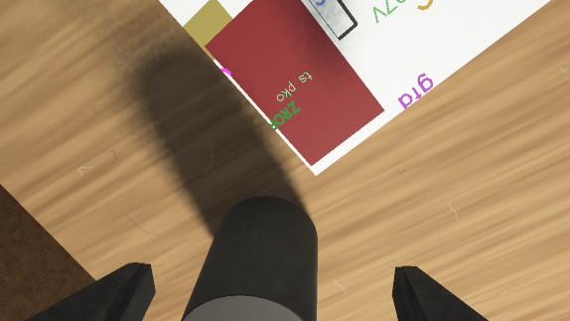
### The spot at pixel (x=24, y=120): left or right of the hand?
Looks like left.

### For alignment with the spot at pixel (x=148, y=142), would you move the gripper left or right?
left

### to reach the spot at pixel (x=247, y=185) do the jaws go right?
no

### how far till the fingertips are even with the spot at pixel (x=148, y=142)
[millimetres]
About 71 mm, forward only.

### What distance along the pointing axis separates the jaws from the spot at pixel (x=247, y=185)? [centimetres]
Approx. 7.0 cm.

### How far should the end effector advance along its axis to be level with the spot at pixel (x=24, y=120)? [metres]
Around 0.072 m forward.

